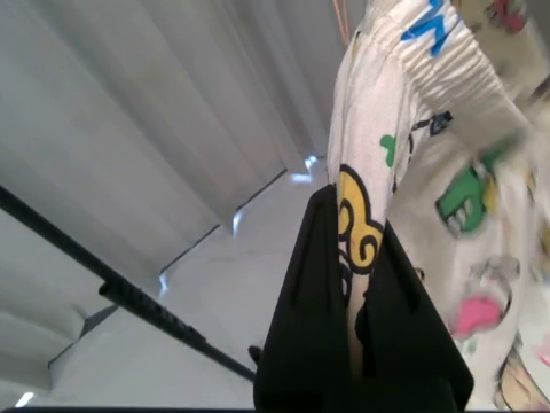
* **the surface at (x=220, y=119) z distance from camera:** 1.445 metres.
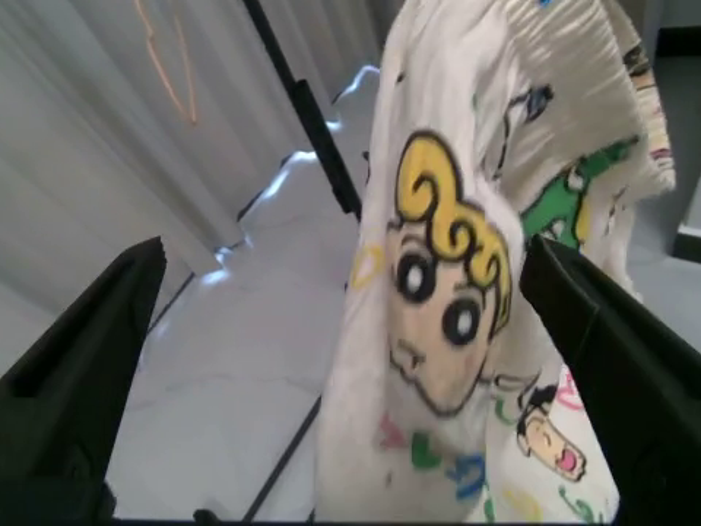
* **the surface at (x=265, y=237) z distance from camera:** 1.675 metres.
